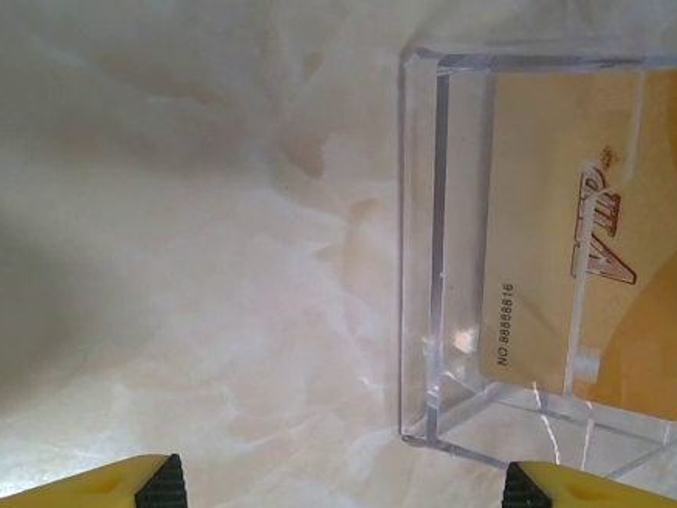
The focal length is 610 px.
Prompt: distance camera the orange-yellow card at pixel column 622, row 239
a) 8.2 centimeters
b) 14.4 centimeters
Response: b)

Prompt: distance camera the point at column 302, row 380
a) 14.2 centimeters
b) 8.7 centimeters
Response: a)

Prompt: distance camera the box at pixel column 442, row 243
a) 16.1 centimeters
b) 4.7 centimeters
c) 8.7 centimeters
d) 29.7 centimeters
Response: a)

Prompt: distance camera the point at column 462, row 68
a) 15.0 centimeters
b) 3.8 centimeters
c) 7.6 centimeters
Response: a)

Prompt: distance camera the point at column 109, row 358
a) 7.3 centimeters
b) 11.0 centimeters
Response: b)

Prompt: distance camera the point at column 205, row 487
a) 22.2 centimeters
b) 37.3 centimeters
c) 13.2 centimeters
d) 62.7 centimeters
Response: c)

